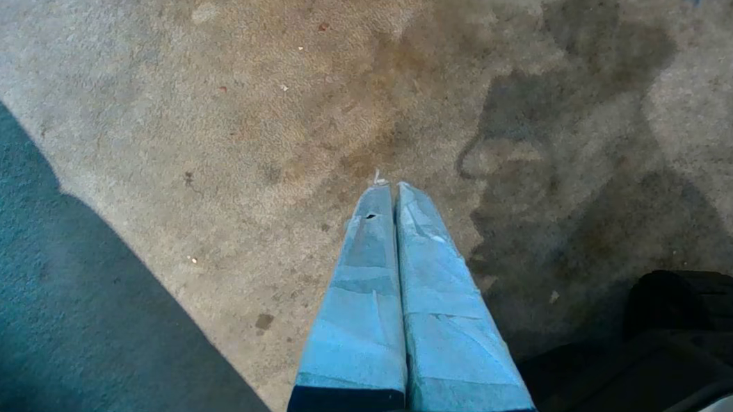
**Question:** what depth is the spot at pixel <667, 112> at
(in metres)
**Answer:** 0.475 m.

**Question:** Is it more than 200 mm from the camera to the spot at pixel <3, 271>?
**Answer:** Yes.

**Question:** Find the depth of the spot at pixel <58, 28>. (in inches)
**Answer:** 17.8 in.

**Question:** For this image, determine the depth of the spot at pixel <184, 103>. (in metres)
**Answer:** 0.467 m.

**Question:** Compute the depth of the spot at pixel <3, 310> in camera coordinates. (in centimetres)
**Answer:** 51.3 cm.

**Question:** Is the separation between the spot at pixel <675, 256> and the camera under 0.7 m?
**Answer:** Yes.

